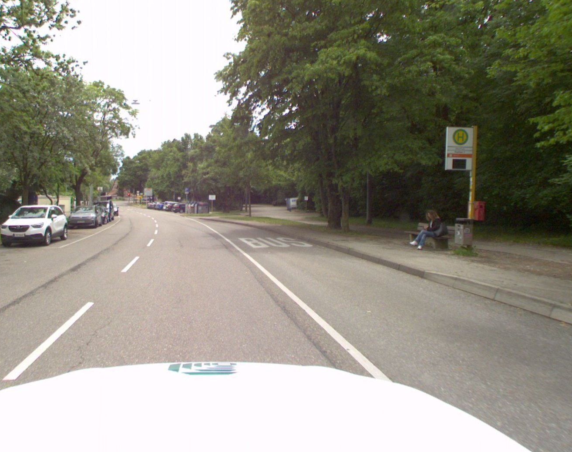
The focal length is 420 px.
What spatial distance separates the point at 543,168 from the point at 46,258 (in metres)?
18.8

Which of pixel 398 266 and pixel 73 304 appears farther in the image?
pixel 398 266

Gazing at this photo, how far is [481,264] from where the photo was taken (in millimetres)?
10603

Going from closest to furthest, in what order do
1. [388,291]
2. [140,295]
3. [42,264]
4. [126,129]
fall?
[140,295] < [388,291] < [42,264] < [126,129]

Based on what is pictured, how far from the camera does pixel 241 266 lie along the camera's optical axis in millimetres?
10258

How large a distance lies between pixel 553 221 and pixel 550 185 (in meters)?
4.62

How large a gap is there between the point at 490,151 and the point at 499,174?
1.26m

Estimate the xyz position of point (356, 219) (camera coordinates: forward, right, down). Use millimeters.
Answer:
(35091, 5130, -555)

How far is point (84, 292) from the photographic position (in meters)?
6.93

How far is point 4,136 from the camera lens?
17.2 m

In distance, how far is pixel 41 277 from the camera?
8.27 meters

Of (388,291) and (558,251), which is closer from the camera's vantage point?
(388,291)

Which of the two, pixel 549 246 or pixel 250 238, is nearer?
pixel 549 246

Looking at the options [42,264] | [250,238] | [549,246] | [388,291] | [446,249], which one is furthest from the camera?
[250,238]

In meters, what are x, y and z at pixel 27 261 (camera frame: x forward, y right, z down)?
(10.66, -7.23, 1.02)

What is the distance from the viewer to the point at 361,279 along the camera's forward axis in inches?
349

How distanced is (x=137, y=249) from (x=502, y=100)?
55.4ft

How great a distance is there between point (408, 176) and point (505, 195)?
10541mm

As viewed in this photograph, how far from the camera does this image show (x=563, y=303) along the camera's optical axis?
6.33 metres

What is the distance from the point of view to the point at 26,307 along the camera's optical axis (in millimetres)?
5819

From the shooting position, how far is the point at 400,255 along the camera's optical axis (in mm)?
11663

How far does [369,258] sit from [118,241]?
1048cm

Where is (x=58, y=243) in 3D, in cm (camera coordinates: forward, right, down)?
(1592, -936, 75)
